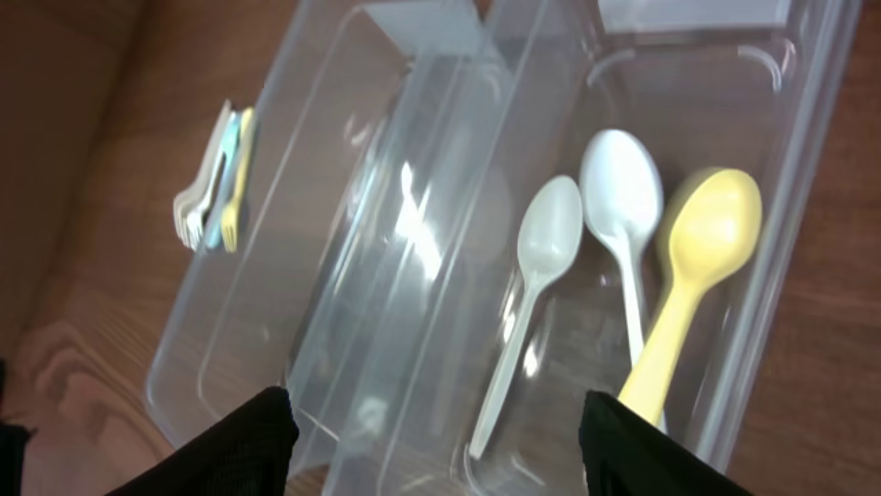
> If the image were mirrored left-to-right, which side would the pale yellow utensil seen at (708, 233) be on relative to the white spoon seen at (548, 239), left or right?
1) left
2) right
1
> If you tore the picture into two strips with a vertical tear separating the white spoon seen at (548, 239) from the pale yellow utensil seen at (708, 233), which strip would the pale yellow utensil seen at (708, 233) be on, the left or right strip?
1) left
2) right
2
